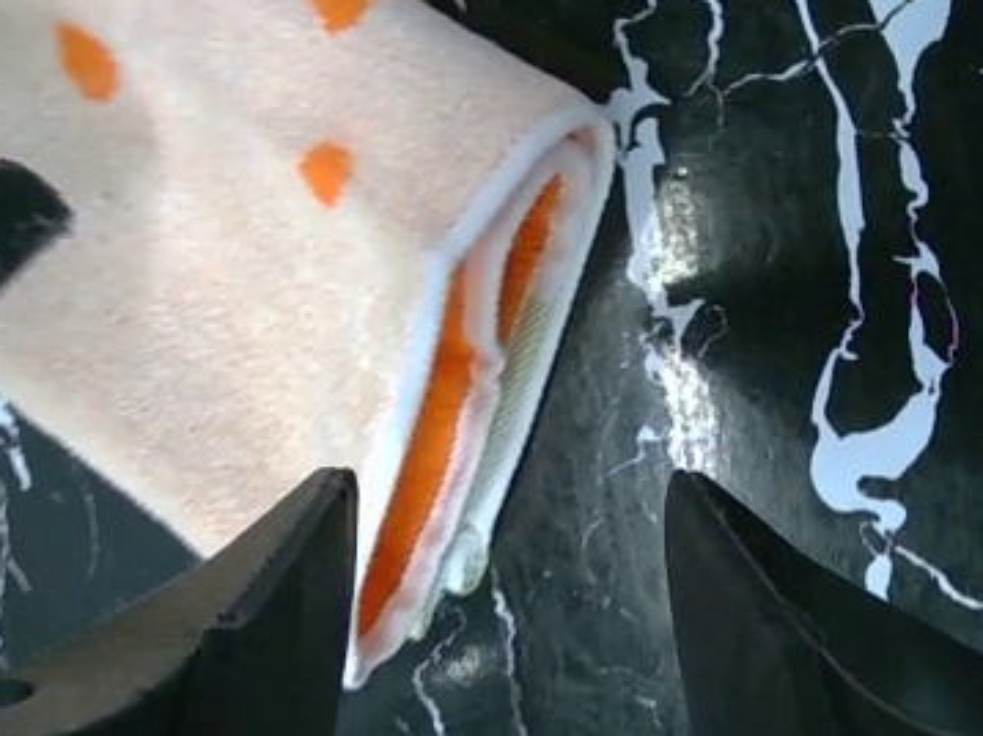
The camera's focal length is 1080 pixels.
Input: right of the claw: the towel at x=336, y=204?
Output: No.
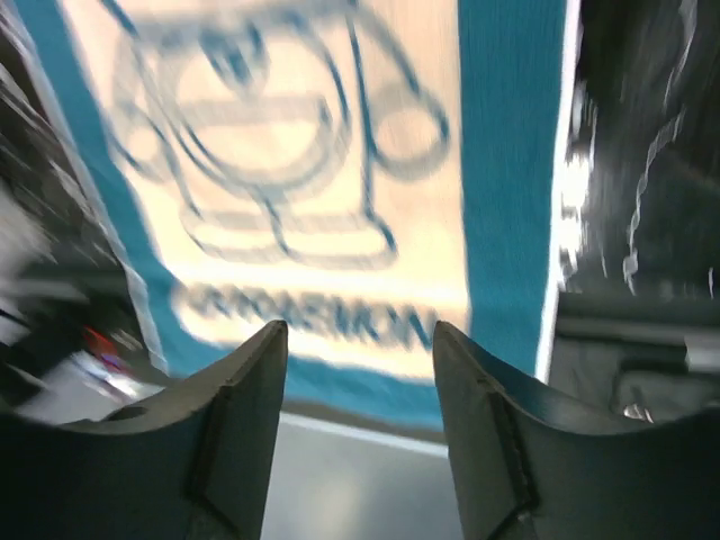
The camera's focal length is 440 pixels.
Input: right of the claw: the towel at x=331, y=168?
Output: No.
